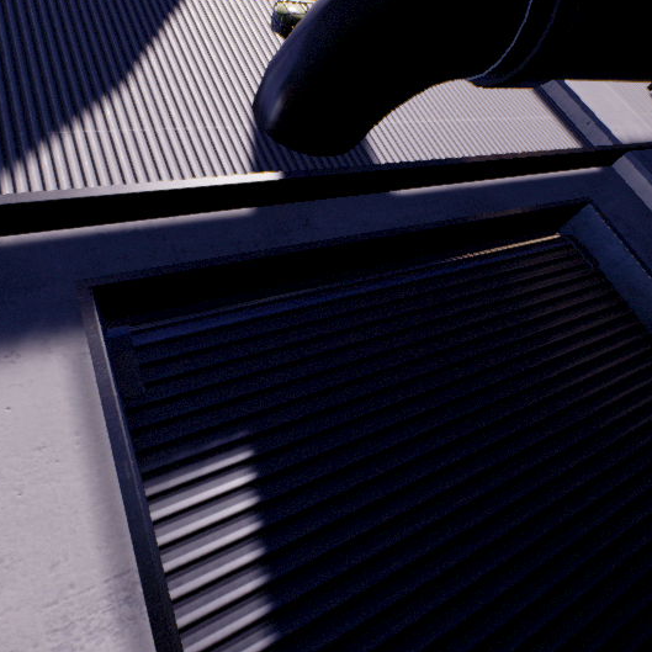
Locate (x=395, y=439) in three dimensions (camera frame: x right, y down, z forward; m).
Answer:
(0.49, 0.82, 2.81)

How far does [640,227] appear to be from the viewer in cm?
460

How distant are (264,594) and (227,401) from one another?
1139 mm

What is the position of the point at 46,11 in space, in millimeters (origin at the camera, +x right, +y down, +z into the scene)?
(-2479, -2772, 3514)

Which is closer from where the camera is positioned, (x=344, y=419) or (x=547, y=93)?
(x=344, y=419)

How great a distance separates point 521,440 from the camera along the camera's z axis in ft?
10.2

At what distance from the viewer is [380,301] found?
3.39 meters

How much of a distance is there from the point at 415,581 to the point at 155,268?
8.42ft

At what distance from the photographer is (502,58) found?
3495mm

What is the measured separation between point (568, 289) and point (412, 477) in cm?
281

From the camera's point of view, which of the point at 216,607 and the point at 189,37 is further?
the point at 189,37

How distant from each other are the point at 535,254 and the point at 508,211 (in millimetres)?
675

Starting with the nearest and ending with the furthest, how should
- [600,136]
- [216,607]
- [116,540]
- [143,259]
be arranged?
1. [116,540]
2. [216,607]
3. [143,259]
4. [600,136]

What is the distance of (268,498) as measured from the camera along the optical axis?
2385mm

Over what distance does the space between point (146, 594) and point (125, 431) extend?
0.77m

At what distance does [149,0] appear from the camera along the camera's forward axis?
4032 mm

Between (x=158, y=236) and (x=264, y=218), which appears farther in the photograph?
(x=264, y=218)

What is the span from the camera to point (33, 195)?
90.9 inches

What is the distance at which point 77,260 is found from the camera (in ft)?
8.10

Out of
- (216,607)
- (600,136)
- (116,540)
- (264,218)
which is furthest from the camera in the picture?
(600,136)

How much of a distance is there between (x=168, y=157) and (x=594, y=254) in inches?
177

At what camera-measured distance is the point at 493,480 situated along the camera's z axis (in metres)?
2.88

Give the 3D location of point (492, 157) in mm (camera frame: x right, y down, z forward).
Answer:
(1610, -1633, 3926)
